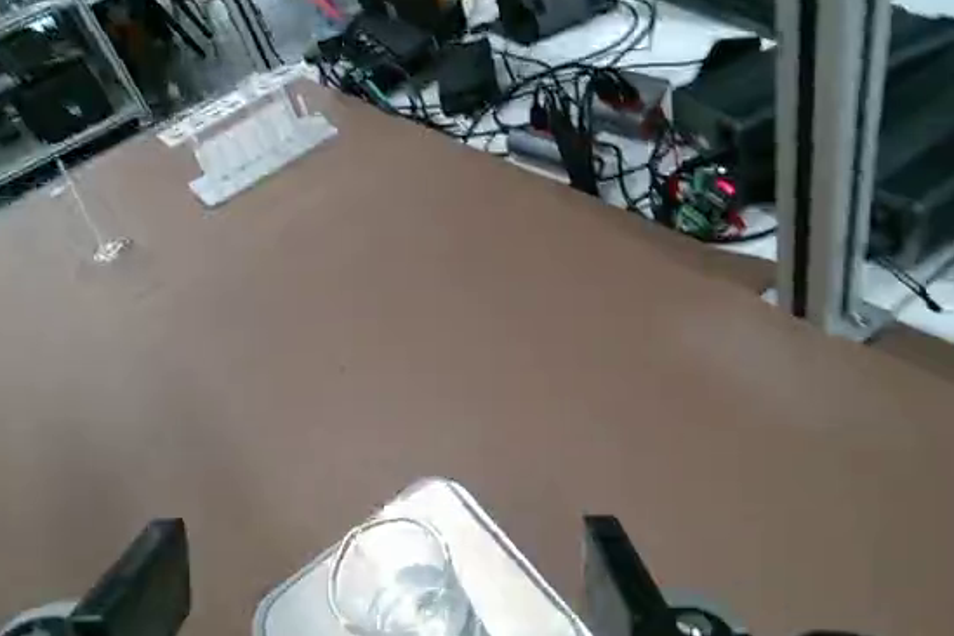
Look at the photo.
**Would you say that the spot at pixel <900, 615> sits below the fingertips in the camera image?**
Yes.

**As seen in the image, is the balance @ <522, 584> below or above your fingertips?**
The balance @ <522, 584> appears below the fingertips in the image.

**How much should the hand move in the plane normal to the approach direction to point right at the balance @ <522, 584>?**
You'd move 2.3 in to the right and 5.0 in down.

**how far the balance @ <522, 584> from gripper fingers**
Estimated at 9.1 in.

